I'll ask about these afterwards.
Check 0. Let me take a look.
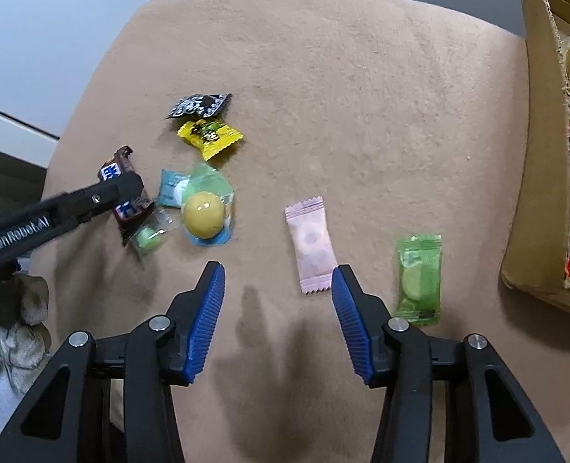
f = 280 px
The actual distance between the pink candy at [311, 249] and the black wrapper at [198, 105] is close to 12.2cm.
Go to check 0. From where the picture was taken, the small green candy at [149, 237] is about 17.7cm away.
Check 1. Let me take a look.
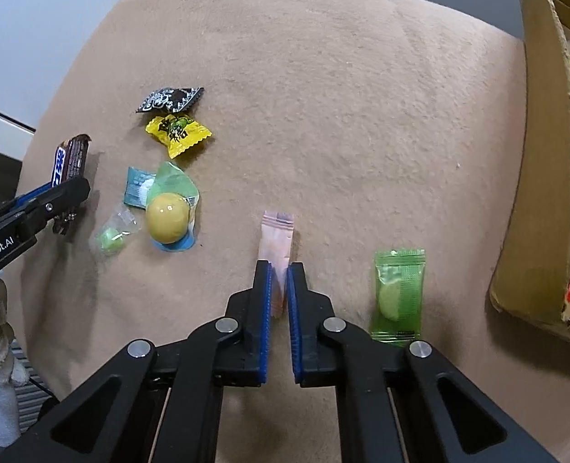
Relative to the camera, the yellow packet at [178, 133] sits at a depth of 14.8cm.
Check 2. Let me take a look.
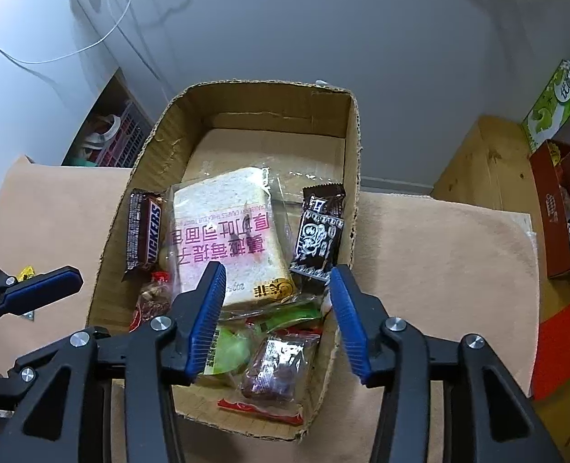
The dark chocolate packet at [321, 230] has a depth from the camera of 19.5cm.
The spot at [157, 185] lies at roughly 22.7cm from the camera.
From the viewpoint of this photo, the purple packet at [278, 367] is 16.2cm away.
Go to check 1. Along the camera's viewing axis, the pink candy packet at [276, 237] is 13.0cm out.
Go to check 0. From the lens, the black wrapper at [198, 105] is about 17.1cm away.
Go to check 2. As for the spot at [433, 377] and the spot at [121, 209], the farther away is the spot at [121, 209].
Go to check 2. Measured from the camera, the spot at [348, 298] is 9.7cm away.
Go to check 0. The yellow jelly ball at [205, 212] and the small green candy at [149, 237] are 5.7cm apart.
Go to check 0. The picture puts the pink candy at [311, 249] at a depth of 14.7cm.
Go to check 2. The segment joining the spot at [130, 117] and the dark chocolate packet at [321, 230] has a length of 79.2cm.
